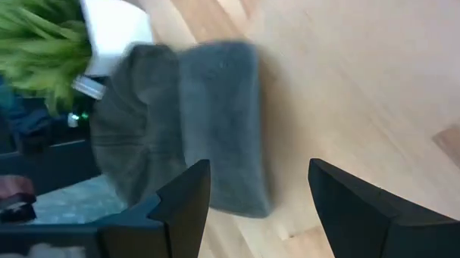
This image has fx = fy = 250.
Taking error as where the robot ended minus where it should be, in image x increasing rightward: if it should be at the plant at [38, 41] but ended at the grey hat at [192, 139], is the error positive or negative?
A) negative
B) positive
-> B
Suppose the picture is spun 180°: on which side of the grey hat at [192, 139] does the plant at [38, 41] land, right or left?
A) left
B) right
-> B
